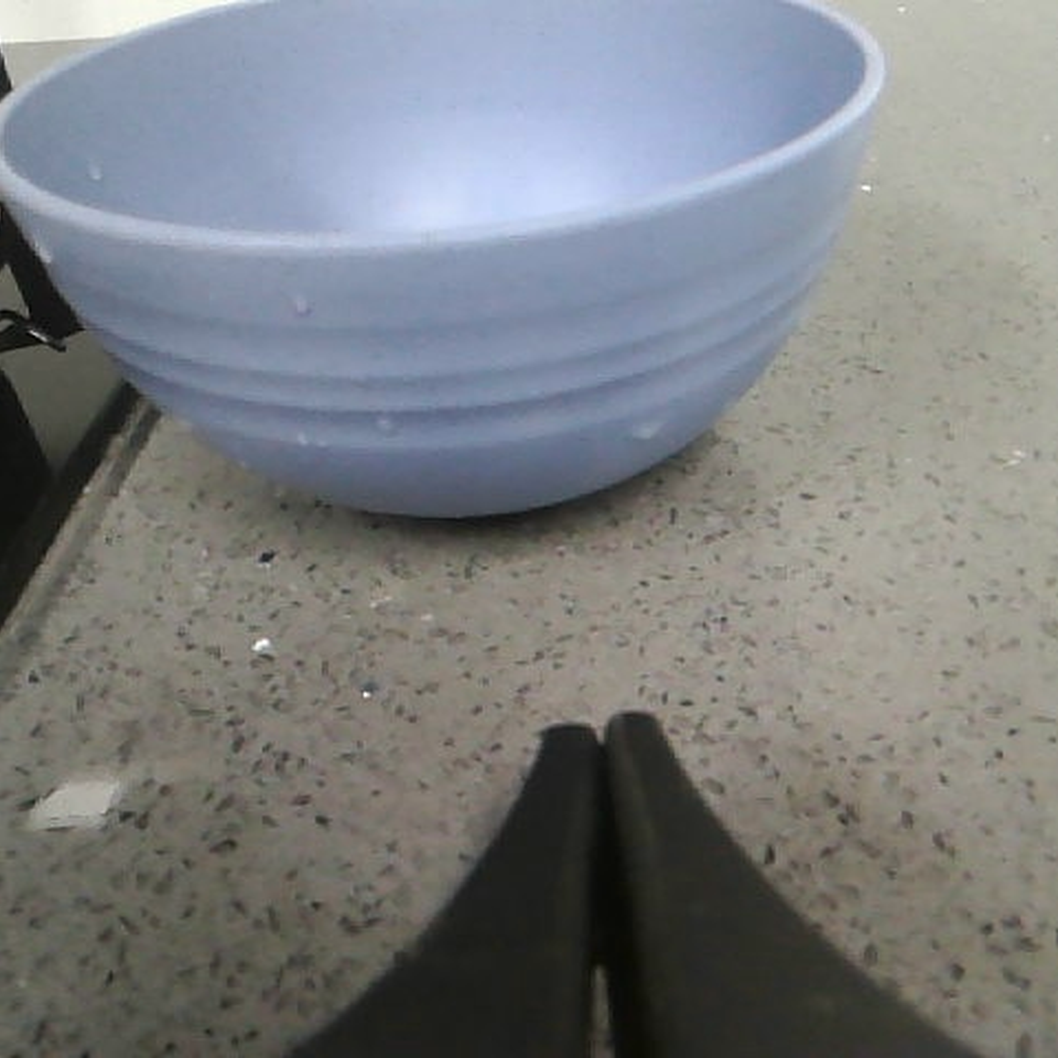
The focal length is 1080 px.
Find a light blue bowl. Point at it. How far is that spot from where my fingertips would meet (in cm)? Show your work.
Where the fingertips would meet: pixel (612, 798), depth ≈ 11.7 cm
Light blue bowl: pixel (446, 245), depth ≈ 12.9 cm
Ahead = object depth − fingertip depth = 12.9 − 11.7 = 1.2 cm
Right of the fingertips ≈ -2.0 cm
Down from the fingertips ≈ -6.3 cm
Distance = √(ahead² + right² + down²) = √(1.2² + (-2.0)² + (-6.3)²) = 6.7 cm
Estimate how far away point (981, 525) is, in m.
0.200
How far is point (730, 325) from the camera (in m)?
0.159
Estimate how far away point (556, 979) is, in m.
0.069
